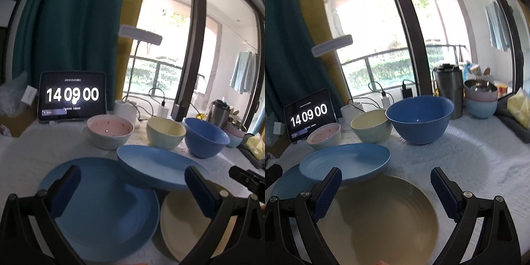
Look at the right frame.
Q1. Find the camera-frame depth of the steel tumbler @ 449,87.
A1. 32 cm

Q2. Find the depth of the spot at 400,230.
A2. 14 cm

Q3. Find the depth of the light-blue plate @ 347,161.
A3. 27 cm

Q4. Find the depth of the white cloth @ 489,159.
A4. 21 cm

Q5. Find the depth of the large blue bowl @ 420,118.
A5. 37 cm

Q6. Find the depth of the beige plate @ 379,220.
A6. 16 cm

